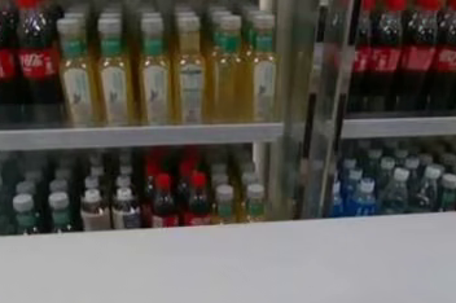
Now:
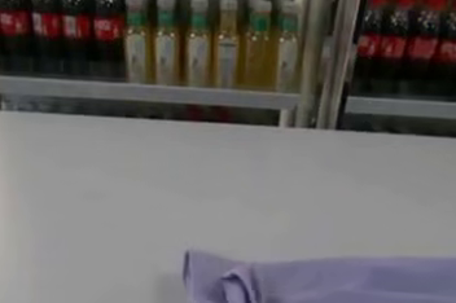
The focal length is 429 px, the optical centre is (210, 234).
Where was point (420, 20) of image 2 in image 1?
[413, 25]
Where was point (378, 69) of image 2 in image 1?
[370, 86]
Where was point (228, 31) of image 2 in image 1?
[191, 55]
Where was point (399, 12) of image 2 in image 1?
[392, 17]
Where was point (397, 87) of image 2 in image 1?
[392, 104]
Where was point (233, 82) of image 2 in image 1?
[203, 115]
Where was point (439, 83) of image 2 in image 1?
[439, 96]
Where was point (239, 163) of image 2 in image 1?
out of view
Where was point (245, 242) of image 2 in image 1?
out of view
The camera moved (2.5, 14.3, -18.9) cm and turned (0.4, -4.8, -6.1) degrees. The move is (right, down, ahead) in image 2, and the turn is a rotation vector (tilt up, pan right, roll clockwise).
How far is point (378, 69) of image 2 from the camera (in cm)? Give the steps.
In image 1: (370, 86)
Lens distortion: small
With the camera's turn undone = (370, 86) rotated by (-0.4, 4.8, 6.1) degrees = (427, 104)
Parallax in x = 427 - 378 = 49 px
Pixels from centre = 427 - 210 = 217 px
Depth = (focal length * move right - pixels from centre * move ahead) / parallax = (429 * 2.5 - 217 * (-18.9)) / 49 = (1072.5 - (-4101.3)) / 49 = 5173.8 / 49 = 105.6 cm
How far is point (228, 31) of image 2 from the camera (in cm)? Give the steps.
In image 1: (191, 55)
Lens distortion: small
With the camera's turn undone = (191, 55) rotated by (-0.4, 4.8, 6.1) degrees = (246, 59)
Parallax in y = 59 - 31 = 28 px
Pixels from centre = 59 - 234 = -175 px
Depth = (focal length * move down - pixels from centre * move ahead) / parallax = (429 * 14.3 - (-175) * (-18.9)) / 28 = (6134.7 - 3307.5) / 28 = 2827.2 / 28 = 101.0 cm
